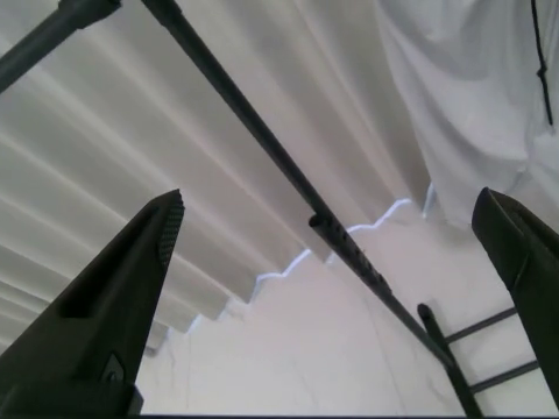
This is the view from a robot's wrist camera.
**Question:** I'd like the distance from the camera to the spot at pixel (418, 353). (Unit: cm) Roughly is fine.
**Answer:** I'd say 109 cm.

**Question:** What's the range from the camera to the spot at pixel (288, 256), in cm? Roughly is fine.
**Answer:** I'd say 152 cm.

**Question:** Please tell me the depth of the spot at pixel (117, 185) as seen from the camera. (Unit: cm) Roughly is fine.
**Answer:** Roughly 116 cm from the viewpoint.

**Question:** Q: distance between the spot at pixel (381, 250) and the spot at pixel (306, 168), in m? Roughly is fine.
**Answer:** 0.43 m or so.

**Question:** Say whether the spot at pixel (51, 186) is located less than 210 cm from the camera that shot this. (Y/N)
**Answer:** Y.

